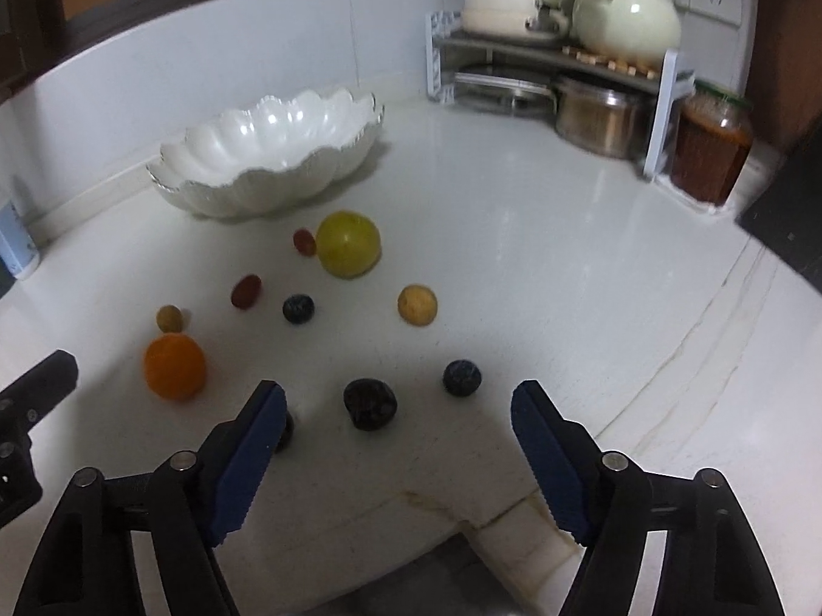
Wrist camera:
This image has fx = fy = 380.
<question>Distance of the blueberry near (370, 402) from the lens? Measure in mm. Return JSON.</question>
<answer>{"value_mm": 186}</answer>
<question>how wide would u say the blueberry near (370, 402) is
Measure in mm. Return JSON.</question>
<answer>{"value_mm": 26}</answer>
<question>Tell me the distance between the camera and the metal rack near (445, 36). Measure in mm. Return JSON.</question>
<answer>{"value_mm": 513}</answer>
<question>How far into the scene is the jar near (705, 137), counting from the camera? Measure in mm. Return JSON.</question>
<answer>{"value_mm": 292}</answer>
